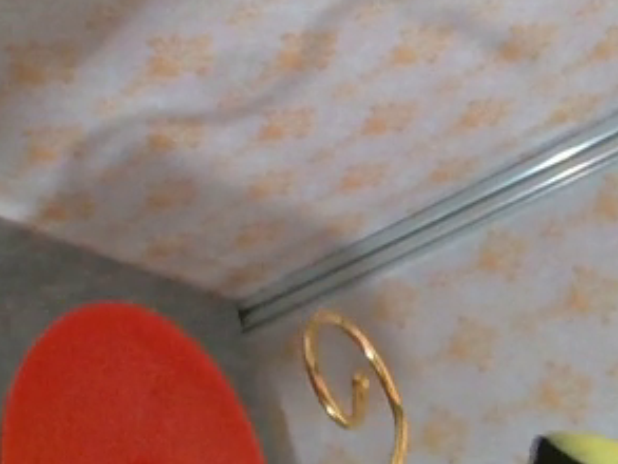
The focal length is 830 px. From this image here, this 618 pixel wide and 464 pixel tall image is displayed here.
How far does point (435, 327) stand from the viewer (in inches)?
35.37

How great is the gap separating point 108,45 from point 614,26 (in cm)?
41.2

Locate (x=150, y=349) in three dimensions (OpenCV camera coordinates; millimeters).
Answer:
(-34, 25, 179)

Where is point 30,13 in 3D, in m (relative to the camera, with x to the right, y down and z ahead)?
(-0.169, -0.133, 0.481)

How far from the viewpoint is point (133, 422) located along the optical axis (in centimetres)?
16.6

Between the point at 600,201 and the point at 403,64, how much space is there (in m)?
0.299

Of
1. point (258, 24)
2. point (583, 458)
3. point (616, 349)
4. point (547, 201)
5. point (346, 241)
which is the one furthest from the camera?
point (346, 241)

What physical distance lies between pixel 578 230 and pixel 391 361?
23.2 cm

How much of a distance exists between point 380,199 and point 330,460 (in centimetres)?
28.8

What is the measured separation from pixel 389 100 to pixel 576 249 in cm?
27.4

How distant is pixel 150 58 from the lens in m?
0.554

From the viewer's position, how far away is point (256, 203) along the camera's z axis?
79.0 cm

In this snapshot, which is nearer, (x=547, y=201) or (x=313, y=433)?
(x=547, y=201)

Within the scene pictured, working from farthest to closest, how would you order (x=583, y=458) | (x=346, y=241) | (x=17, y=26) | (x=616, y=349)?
(x=346, y=241), (x=616, y=349), (x=17, y=26), (x=583, y=458)

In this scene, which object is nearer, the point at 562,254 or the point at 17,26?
the point at 17,26

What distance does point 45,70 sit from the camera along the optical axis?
53.1 centimetres

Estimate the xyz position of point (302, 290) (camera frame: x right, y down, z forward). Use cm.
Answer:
(-1.0, 6.5, 95.8)

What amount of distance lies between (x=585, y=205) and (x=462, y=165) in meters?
0.124

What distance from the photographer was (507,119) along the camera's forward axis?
0.784 m

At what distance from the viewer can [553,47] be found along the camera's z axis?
2.273 feet

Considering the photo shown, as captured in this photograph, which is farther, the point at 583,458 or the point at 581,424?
the point at 581,424

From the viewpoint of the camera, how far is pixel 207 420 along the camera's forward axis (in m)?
0.186

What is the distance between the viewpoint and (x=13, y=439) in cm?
13.7
